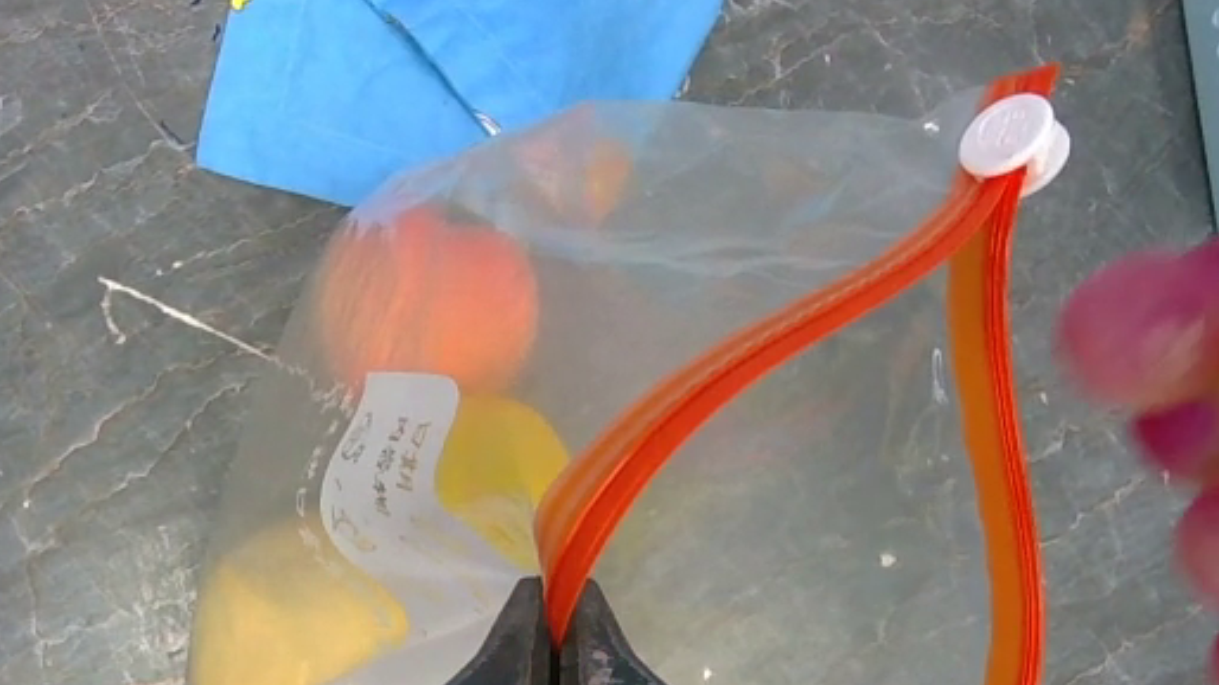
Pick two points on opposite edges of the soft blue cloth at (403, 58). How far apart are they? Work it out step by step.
Actual size ~ 18.5 cm
Edge pixels: (219, 58), (693, 58)
Size in the image = 693 - 219 = 474 px
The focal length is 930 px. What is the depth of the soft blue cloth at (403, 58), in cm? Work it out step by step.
Distance from the camera = focal length * actual size / size in the image = 930 * 18.5 / 474 = 36.3 cm
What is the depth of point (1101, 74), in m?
0.440
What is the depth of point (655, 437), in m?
0.135
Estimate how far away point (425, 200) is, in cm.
35.6
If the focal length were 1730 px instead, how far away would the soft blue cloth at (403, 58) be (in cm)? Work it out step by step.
Distance from the camera = focal length * actual size / size in the image = 1730 * 18.5 / 474 = 67.5 cm
